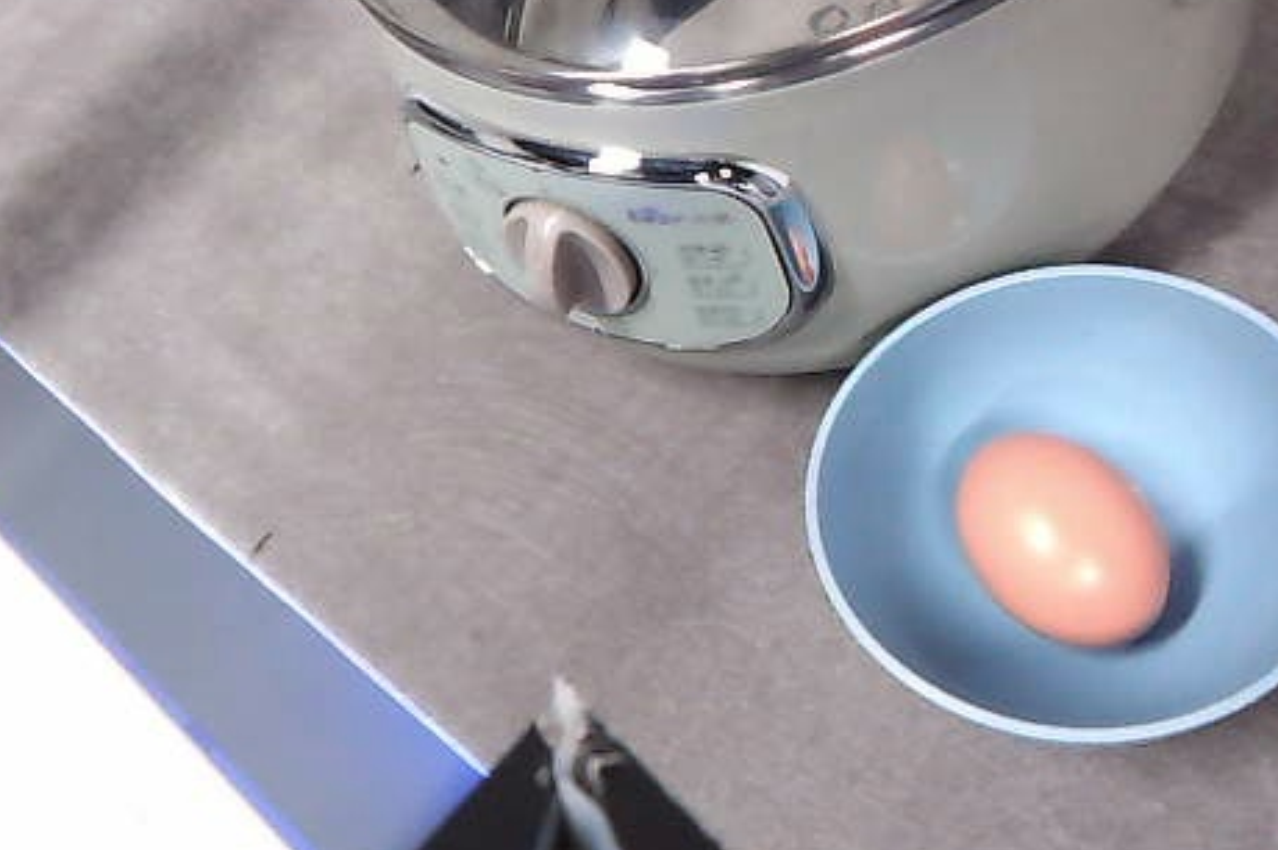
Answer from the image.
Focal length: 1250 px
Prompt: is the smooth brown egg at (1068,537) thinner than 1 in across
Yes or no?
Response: no

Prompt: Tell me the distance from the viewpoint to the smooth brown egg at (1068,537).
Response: I'd say 30.4 cm.

